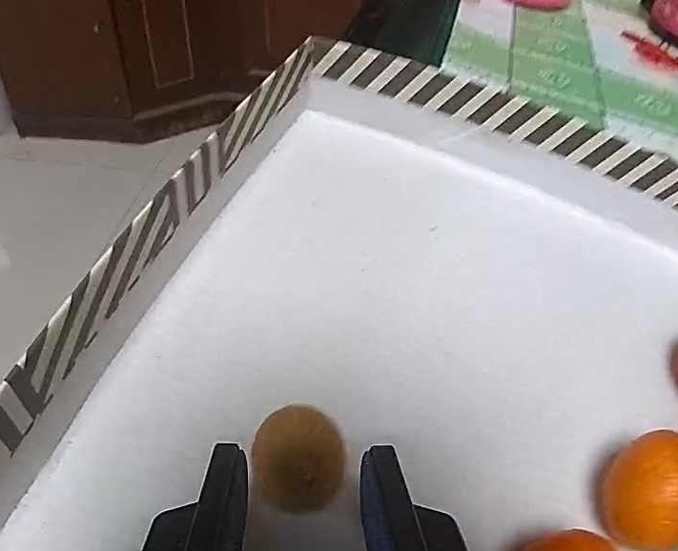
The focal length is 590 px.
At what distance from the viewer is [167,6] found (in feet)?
4.187

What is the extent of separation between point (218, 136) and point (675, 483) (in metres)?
0.166

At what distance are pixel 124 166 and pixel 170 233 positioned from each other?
4.536 feet

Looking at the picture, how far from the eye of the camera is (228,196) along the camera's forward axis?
0.669 ft

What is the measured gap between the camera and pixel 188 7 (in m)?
1.307

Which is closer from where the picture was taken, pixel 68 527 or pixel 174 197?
pixel 68 527

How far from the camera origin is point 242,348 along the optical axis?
0.560 feet

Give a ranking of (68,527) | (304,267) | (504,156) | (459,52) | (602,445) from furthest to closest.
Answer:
(459,52), (504,156), (304,267), (602,445), (68,527)

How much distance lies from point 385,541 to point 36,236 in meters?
1.387

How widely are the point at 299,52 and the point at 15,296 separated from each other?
1.158m

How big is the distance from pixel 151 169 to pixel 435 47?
4.014 ft

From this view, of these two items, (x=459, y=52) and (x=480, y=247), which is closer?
(x=480, y=247)

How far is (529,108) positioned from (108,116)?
4.680 feet

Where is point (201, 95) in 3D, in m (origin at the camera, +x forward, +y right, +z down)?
(1.511, -0.364, -0.491)

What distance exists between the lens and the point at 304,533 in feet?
0.451

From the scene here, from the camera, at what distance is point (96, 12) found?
1200 mm

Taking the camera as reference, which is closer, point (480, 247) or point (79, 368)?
point (79, 368)

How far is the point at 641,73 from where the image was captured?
1.170ft

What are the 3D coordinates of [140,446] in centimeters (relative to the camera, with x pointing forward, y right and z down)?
(14.5, -5.3, 4.5)

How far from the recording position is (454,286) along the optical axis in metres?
0.199

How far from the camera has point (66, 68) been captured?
1.325 meters

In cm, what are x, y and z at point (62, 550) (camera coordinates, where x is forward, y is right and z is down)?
(12.3, -6.9, 6.8)

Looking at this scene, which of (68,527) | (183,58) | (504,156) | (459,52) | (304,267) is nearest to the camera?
(68,527)
